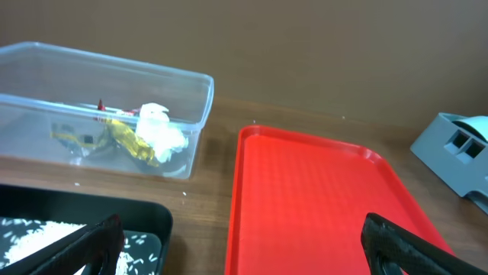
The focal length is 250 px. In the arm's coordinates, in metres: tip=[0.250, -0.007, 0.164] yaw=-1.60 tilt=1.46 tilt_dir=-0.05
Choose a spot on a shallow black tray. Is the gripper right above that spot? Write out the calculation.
Shallow black tray: at (29, 203)
Spot straight below the gripper: below the picture
Gap right in the picture ≈ -0.192 m
Gap up in the picture ≈ 0.114 m
Picture right, in the arm's axes = (cos(yaw), sin(yaw)) = (cos(-1.60), sin(-1.60)) = (-0.029, -1.000)
Picture up, in the arm's axes = (-sin(yaw), cos(yaw)) = (1.000, -0.029)
Move = gap right × picture right + gap up × picture up = -0.192 × (-0.029, -1.000) + 0.114 × (1.000, -0.029) = (0.120, 0.189) m
New position = tip + move = (0.250, -0.007) + (0.120, 0.189) = (0.370, 0.182) m
Length of the move = √(0.120² + 0.189²) = 0.224 m
Lined up (within 0.02 m)? 0.224 ≥ 0.02, so no
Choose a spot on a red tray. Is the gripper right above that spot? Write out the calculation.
Red tray: at (313, 180)
Spot straight below the gripper: below the picture
Gap right in the picture ≈ 0.156 m
Gap up in the picture ≈ 0.251 m
Picture right, in the arm's axes = (cos(yaw), sin(yaw)) = (cos(-1.60), sin(-1.60)) = (-0.029, -1.000)
Picture up, in the arm's axes = (-sin(yaw), cos(yaw)) = (1.000, -0.029)
Move = gap right × picture right + gap up × picture up = 0.156 × (-0.029, -1.000) + 0.251 × (1.000, -0.029) = (0.246, -0.163) m
New position = tip + move = (0.250, -0.007) + (0.246, -0.163) = (0.496, -0.170) m
Length of the move = √(0.246² + (-0.163)²) = 0.295 m
Lined up (within 0.02 m)? 0.295 ≥ 0.02, so no
